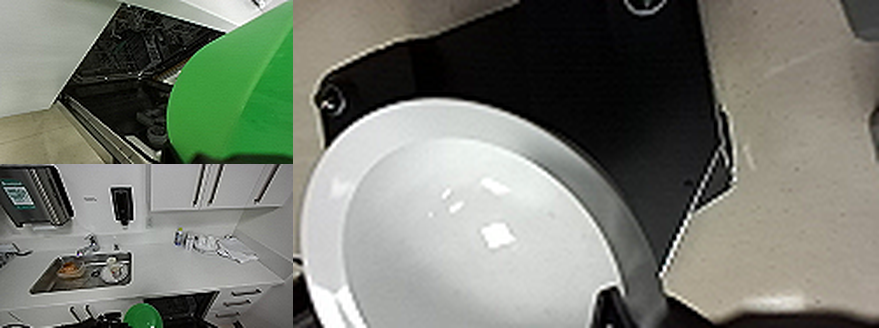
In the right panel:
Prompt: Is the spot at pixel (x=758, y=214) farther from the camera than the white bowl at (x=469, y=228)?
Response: yes

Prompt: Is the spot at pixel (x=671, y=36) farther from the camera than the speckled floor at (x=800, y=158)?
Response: no

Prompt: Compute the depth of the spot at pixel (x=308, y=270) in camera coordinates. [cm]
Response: ~17.3 cm

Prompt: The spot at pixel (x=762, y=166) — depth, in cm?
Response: ~64.1 cm

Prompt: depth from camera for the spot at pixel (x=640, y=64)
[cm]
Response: ~38.3 cm

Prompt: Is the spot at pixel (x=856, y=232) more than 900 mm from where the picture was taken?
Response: no

